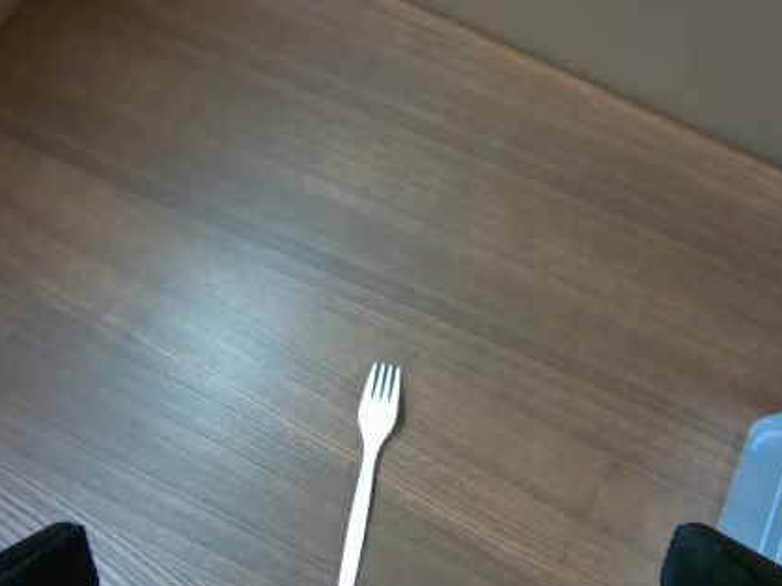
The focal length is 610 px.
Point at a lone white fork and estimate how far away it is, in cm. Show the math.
Position in the image: (364, 478)
Opposite edges: (355, 580), (384, 364)
Size in pixels = √((384 - 355)² + (580 - 364)²) = 218 px
True size ≈ 15.7 cm
Distance = focal length · true size / size in pixels = 610 · 15.7 / 218 = 43.9 cm
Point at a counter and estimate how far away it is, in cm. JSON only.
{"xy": [628, 280], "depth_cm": 48.0}
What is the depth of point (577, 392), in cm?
46.0
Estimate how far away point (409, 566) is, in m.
0.43
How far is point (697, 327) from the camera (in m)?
0.47
